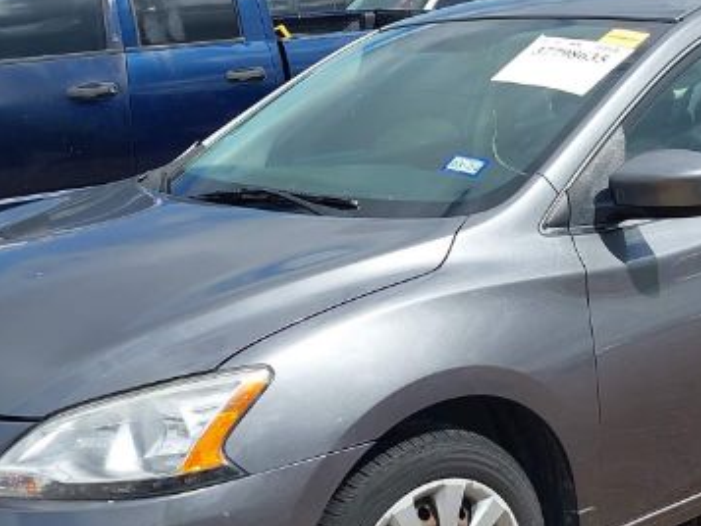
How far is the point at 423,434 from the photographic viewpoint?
2.99m

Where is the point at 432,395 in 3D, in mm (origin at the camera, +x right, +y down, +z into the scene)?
(180, 290, 2946)

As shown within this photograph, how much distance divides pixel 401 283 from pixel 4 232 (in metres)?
1.38

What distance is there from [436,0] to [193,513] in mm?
14339

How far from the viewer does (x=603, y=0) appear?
407 centimetres

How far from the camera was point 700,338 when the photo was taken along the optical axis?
135 inches

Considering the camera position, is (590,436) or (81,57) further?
(81,57)

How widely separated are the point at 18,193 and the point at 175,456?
4.24 m

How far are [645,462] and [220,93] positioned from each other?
4.31 metres

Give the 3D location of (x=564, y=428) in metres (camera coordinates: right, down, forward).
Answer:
(0.51, 0.39, 3.18)

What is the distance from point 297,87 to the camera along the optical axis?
448 cm

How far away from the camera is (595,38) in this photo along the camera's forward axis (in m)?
3.76

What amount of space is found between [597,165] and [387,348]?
843mm

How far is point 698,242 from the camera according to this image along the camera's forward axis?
3468 mm

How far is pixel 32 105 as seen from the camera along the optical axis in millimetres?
6668

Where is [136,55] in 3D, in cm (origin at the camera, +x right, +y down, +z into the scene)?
(-108, -105, 701)

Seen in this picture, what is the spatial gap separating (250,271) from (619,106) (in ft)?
3.53

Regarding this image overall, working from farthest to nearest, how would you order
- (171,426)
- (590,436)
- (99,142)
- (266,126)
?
1. (99,142)
2. (266,126)
3. (590,436)
4. (171,426)

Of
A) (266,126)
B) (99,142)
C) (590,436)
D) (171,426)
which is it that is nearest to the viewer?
(171,426)

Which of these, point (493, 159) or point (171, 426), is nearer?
point (171, 426)

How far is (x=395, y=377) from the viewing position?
2.88m

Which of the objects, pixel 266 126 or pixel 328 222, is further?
pixel 266 126

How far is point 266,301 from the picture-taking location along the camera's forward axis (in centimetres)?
294
